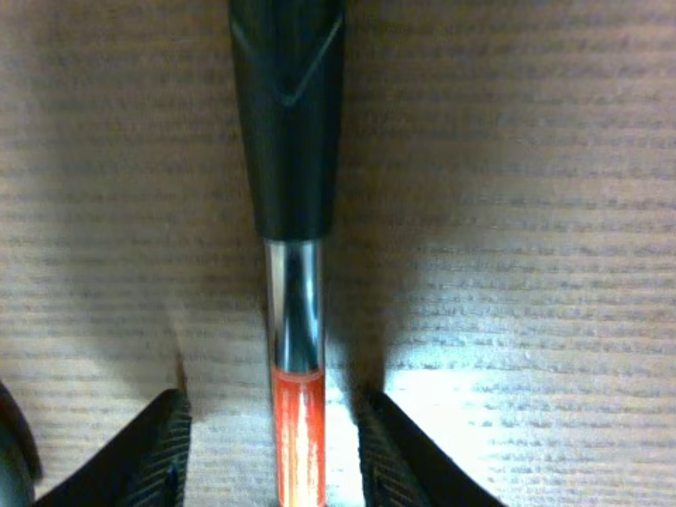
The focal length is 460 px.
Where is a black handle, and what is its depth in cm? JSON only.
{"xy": [288, 30], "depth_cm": 5.6}
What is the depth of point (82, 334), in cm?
9.1
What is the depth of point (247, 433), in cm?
9.9
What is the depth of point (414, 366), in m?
0.09
